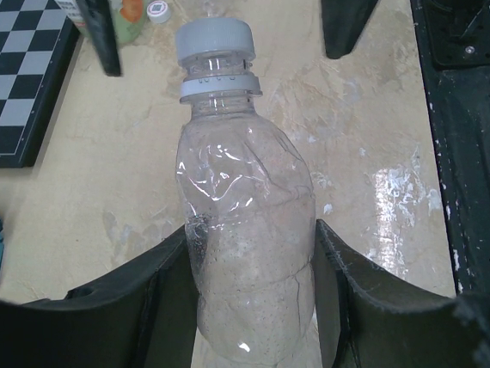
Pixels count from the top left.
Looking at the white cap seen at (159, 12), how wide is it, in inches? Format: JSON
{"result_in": 1.1}
